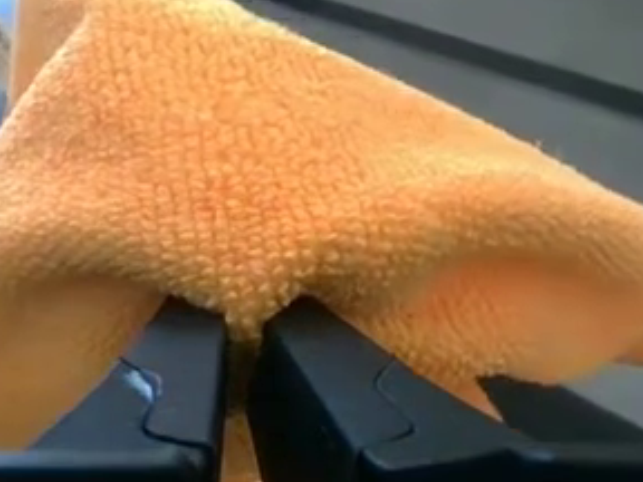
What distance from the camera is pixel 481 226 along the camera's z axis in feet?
0.34

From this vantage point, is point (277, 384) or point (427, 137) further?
point (427, 137)

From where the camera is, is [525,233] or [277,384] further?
[525,233]

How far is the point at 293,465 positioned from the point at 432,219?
3.7 centimetres

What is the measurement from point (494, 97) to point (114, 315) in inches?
67.86

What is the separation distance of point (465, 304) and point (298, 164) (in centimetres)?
3.1

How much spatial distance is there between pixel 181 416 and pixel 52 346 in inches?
1.98

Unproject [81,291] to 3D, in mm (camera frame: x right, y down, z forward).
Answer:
(-33, 7, 97)

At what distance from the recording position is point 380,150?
0.344ft

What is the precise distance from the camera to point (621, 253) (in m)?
0.11

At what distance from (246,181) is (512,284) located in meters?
0.04

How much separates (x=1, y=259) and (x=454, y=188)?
0.206 ft

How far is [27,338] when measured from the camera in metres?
0.10

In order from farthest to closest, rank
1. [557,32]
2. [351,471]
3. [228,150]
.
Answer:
1. [557,32]
2. [228,150]
3. [351,471]

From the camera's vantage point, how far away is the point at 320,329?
85mm

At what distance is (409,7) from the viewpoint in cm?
194.4

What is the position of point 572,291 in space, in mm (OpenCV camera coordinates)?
(36, 7, 116)

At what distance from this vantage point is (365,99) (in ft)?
0.36

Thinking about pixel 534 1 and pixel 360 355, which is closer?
pixel 360 355

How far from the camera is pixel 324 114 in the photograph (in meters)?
0.11

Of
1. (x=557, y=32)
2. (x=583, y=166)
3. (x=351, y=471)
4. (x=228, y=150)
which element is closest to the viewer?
(x=351, y=471)

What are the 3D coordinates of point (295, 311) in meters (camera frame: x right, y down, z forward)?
(-0.003, 0.008, 0.091)

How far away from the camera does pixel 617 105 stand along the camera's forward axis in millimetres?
1685
